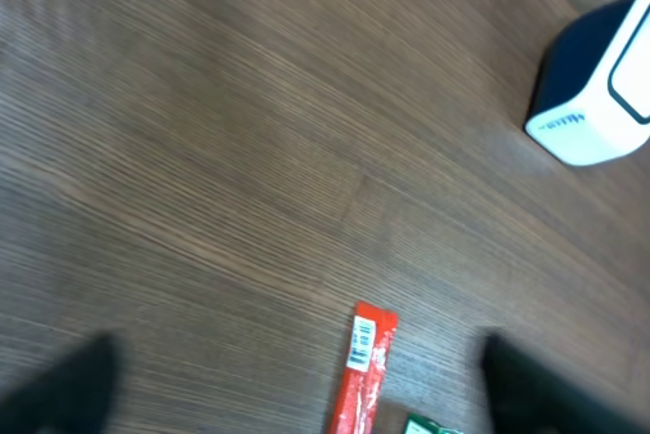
Left or right of the gripper: the red packet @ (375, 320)? Reply in plain English. Right, I think.
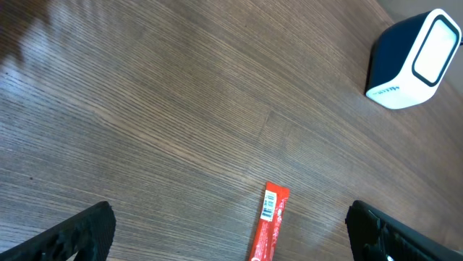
Left or right of the gripper: the red packet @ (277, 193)? Reply in plain English. Right, I think.
